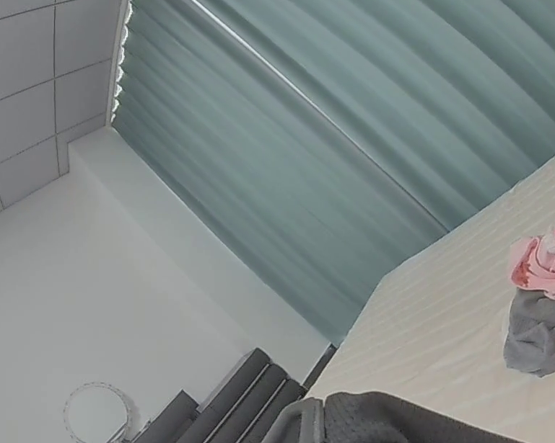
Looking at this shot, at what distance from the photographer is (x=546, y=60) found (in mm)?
1181

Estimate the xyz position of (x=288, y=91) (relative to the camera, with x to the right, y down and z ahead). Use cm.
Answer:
(5.3, -72.5, 201.3)

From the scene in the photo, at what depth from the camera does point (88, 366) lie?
263.0 cm

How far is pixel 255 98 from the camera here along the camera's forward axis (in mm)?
2181

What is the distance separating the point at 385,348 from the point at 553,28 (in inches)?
53.82

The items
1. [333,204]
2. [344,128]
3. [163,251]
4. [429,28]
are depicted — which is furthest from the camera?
[163,251]

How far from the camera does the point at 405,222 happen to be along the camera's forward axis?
2014 millimetres

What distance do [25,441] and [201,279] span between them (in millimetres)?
1835

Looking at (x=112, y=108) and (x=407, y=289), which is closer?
(x=407, y=289)

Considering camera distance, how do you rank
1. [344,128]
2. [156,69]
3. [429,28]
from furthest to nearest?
[156,69], [344,128], [429,28]

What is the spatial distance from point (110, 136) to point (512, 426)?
3590mm

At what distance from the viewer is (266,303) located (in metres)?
3.09

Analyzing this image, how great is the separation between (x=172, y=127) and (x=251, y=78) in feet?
3.20

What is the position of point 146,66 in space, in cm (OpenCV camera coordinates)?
(-99.3, -114.6, 261.9)

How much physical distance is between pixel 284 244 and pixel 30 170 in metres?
2.26

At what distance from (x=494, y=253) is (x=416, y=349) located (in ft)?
1.19

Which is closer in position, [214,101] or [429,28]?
[429,28]

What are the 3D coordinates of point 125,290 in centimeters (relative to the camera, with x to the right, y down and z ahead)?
(-127.2, 57.4, 300.6)

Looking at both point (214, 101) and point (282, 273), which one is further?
point (282, 273)

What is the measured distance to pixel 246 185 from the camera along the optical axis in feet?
8.71

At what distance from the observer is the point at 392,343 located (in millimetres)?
1134

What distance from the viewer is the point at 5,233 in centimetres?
286.0

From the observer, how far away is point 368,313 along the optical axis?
162.3 cm
